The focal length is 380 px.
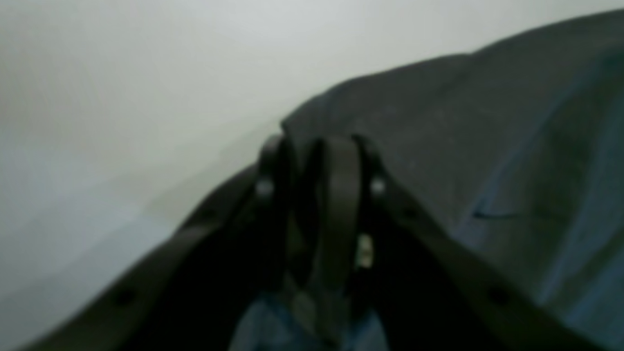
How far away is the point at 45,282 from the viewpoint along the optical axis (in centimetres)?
11.4

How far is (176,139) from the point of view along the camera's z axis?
0.393 feet

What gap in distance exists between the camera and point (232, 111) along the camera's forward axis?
0.405ft

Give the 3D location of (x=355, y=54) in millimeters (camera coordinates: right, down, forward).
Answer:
(15, -42, 131)

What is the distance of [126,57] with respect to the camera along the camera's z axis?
0.114m

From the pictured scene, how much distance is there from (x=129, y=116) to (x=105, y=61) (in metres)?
0.017

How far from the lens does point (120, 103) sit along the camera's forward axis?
0.115m

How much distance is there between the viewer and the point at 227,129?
12.4 cm

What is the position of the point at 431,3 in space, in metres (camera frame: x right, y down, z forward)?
(0.043, -0.061, 0.135)

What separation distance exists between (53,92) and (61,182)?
0.087 feet

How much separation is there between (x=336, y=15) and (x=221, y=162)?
0.206ft

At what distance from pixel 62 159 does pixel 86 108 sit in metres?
0.017

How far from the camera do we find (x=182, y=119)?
12.0 centimetres

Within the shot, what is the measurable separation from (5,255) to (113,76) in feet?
0.206

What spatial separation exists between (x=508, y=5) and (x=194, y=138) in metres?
0.126

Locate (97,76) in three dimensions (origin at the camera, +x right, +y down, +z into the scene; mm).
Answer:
(-64, -30, 113)

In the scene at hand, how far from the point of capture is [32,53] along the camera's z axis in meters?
0.109

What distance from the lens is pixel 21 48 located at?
10.8cm
